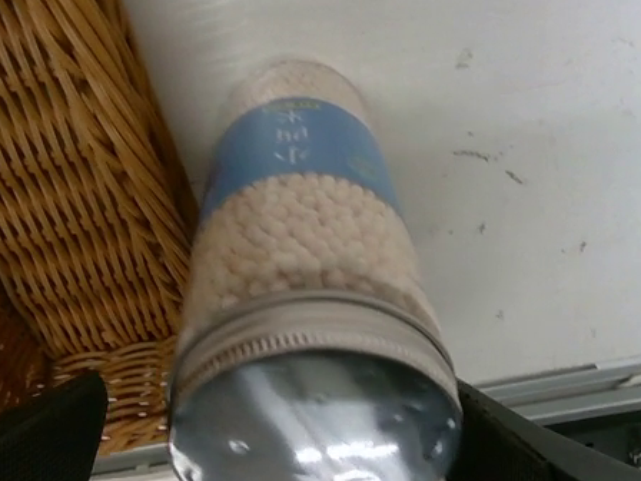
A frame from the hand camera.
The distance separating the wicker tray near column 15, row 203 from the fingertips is 145 mm.
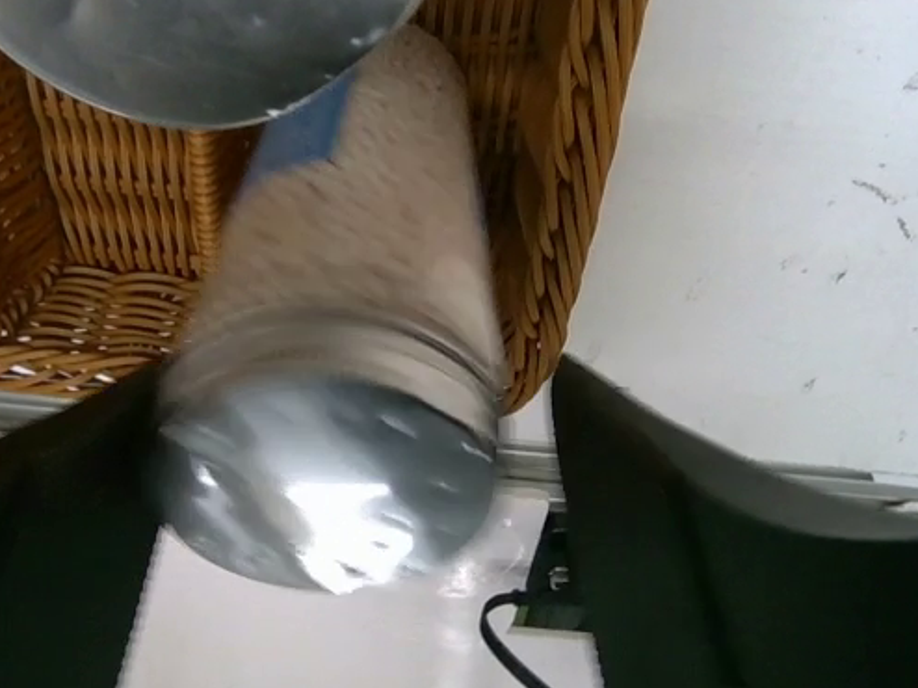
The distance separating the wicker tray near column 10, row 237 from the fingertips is 166 mm.
